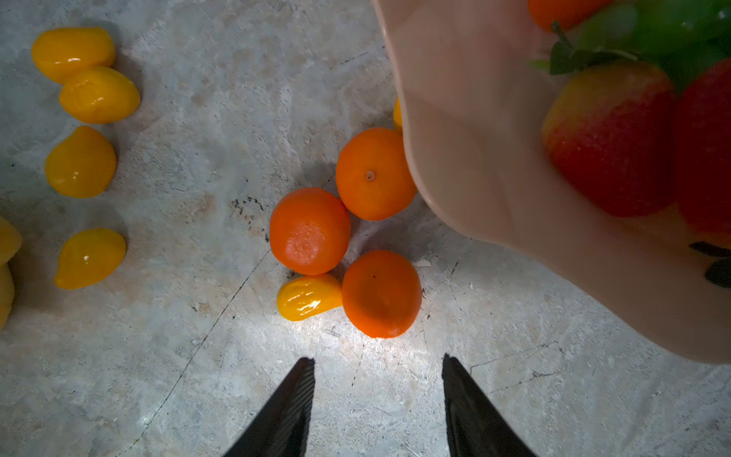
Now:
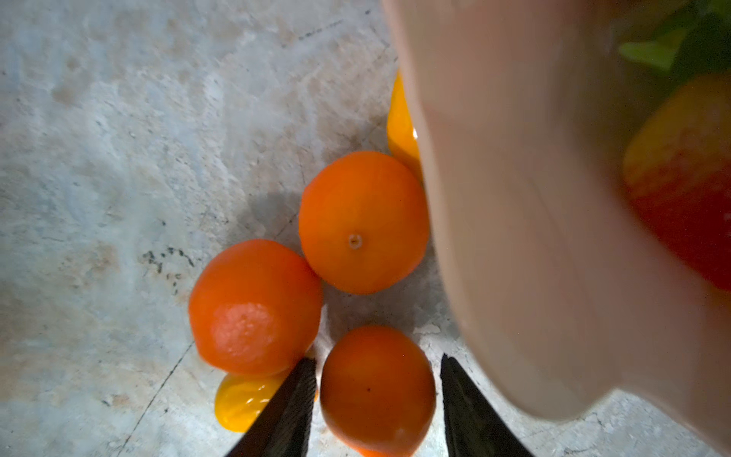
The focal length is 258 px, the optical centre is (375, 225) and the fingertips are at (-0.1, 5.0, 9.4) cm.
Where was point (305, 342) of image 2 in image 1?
[338, 256]
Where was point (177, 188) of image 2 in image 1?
[258, 157]
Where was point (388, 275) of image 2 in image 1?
[392, 202]
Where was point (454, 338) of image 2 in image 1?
[441, 271]
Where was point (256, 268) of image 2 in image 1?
[310, 201]
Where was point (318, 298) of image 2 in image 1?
[347, 224]
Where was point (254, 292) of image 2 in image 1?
[310, 215]
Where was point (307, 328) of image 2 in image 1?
[340, 245]
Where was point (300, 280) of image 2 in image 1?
[337, 211]
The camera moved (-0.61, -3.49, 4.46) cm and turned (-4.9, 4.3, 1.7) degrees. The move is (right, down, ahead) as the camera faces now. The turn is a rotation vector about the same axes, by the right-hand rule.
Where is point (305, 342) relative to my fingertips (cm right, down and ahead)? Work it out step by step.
Same point in image 1: (338, 256)
Lens distortion: small
With the camera's turn undone = (338, 256) rotated by (4.9, -4.3, -1.7) degrees = (319, 235)
Shift in y = 235 − 342 = -107 px
Pixels from centre = 235 − 225 = 10 px
Depth = (focal length × move down − pixels from centre × move ahead) / shift = (258 × (-3.49) − 10 × 4.46) / (-107) = (-900.42 − 44.6) / (-107) = -945.02 / (-107) = 8.8 cm
Right of the camera ≈ -2.4 cm
Down from the camera ≈ 3.8 cm
Offset = (right, down, depth) − fingertips = (-2.4, 3.8, 8.8) − (-0.1, 5.0, 9.4) = (-2.3, -1.2, -0.6) cm
Would the fingertips close on that exact spot? maybe
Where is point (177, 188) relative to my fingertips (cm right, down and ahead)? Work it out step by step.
Same point in image 1: (258, 157)
Lens distortion: small
With the camera's turn undone = (258, 157) rotated by (4.9, -4.3, -1.7) degrees = (228, 134)
Shift in y = 134 − 188 = -54 px
Pixels from centre = 134 − 225 = -91 px
Depth = (focal length × move down − pixels from centre × move ahead) / shift = (258 × (-3.49) − (-91) × 4.46) / (-54) = (-900.42 − (-405.86)) / (-54) = -494.56 / (-54) = 9.2 cm
Right of the camera = (x − centre x) × depth / focal length = (177 − 375) × 9.2 / 258 = -7.1 cm
Down from the camera = (y − centre y) × depth / focal length = (188 − 225) × 9.2 / 258 = -1.3 cm
Offset = (right, down, depth) − fingertips = (-7.1, -1.3, 9.2) − (-0.1, 5.0, 9.4) = (-7.0, -6.3, -0.2) cm
Would the fingertips close on that exact spot? no
